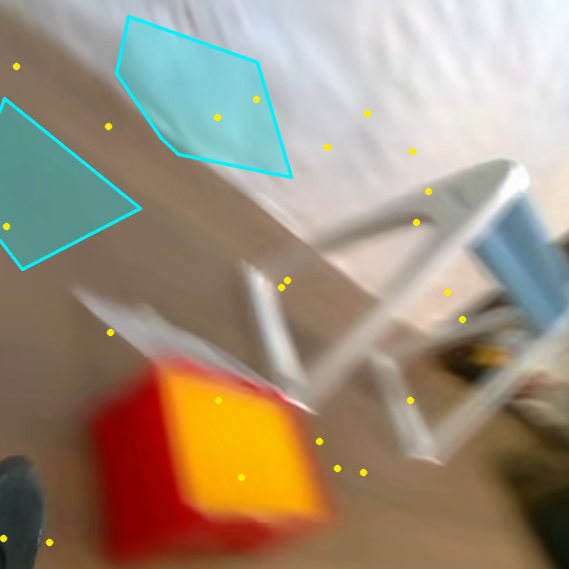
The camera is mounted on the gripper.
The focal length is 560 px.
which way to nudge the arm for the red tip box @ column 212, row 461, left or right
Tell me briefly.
Left, that's it.
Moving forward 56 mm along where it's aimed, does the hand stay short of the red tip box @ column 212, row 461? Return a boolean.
true
